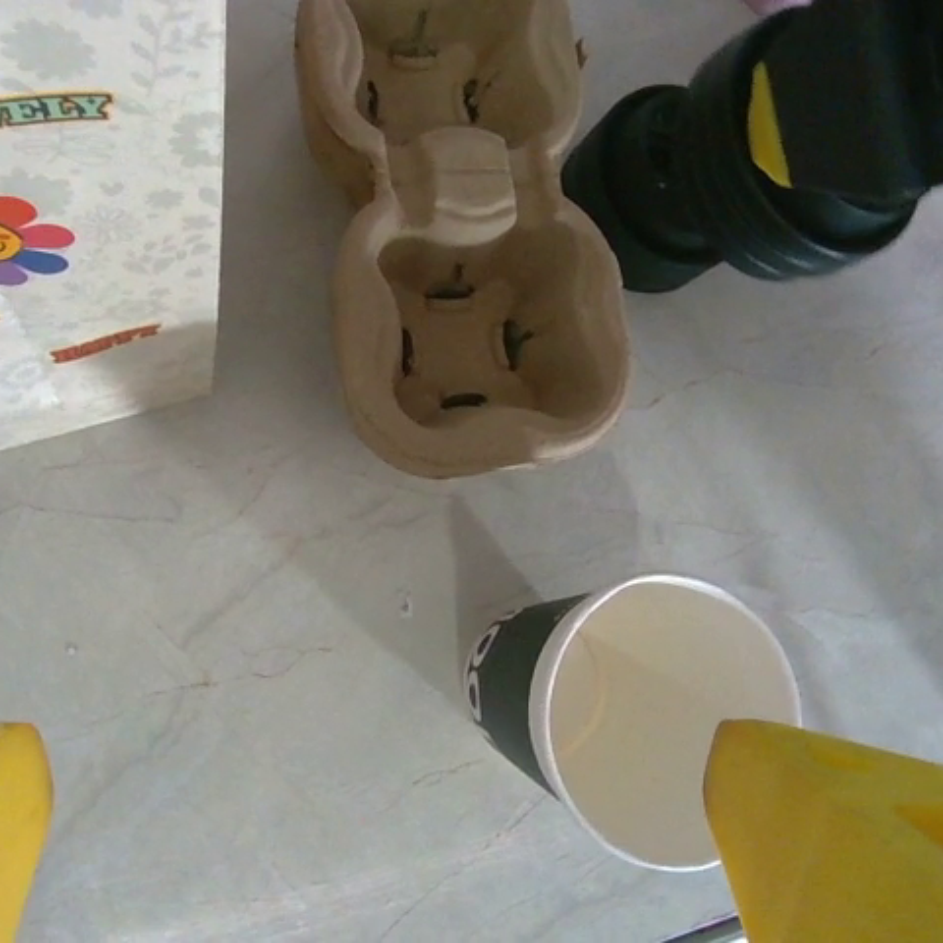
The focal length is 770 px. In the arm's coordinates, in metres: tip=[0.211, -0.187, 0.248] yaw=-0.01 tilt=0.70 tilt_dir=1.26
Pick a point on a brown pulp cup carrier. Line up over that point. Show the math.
Brown pulp cup carrier: pixel (480, 325)
Where the gripper would land: (232, 678)
Offset right in the picture ≈ 0.095 m
Offset up in the picture ≈ 0.144 m
Picture right, in the arm's axes = (cos(yaw), sin(yaw)) = (cos(-0.01), sin(-0.01)) = (1.000, -0.010)
Picture up, in the arm's axes = (-sin(yaw), cos(yaw)) = (0.010, 1.000)
Move = offset right · picture right + offset up · picture up = 0.095 · (1.000, -0.010) + 0.144 · (0.010, 1.000) = (0.096, 0.143) m
Target = tip + move = (0.211, -0.187) + (0.096, 0.143) = (0.307, -0.044) m
Distance to move = √(0.096² + 0.143²) = 0.172 m
Lined up already (within 0.02 m)? 0.172 ≥ 0.02, so no
